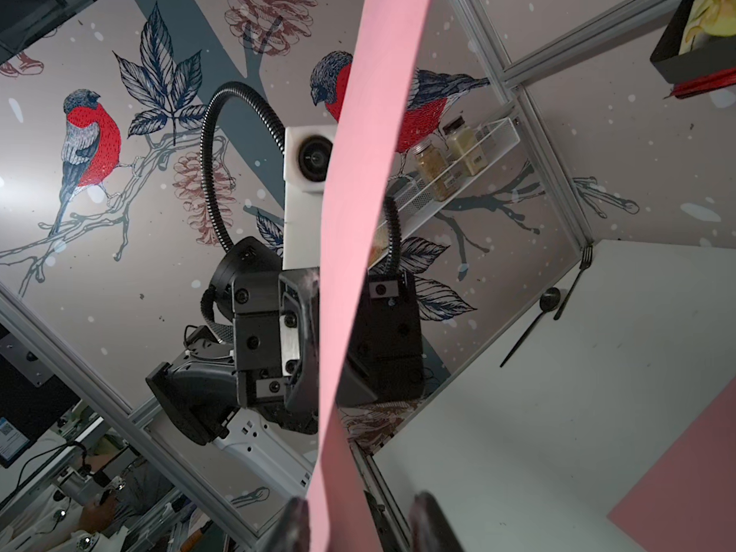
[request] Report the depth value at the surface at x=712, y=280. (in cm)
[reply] 67.6 cm.
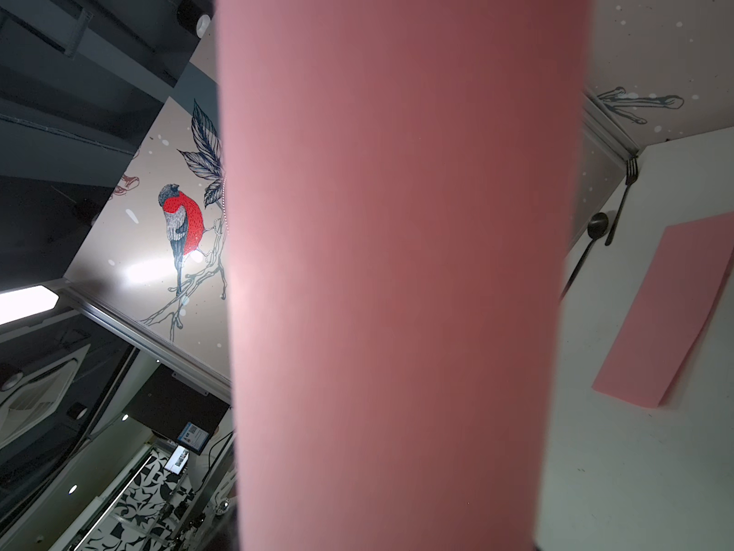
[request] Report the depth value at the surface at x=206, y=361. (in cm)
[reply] 78.2 cm.
